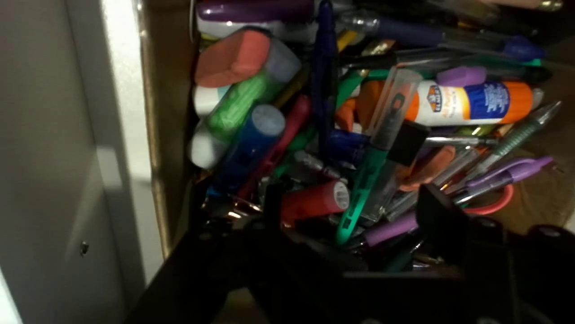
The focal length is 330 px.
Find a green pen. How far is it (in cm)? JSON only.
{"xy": [404, 79], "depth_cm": 15.0}
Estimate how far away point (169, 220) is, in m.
0.143
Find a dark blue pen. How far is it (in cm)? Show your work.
Pixel: (324, 60)
Edge pixels: (311, 79), (337, 80)
Size in the image = √((337 - 311)² + (80 - 79)²) = 26 px
Real size ≈ 1.2 cm
Depth = focal length × real size / size in the image = 330 × 1.2 / 26 = 15.2 cm
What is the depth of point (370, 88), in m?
0.175
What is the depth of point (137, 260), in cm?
26.2
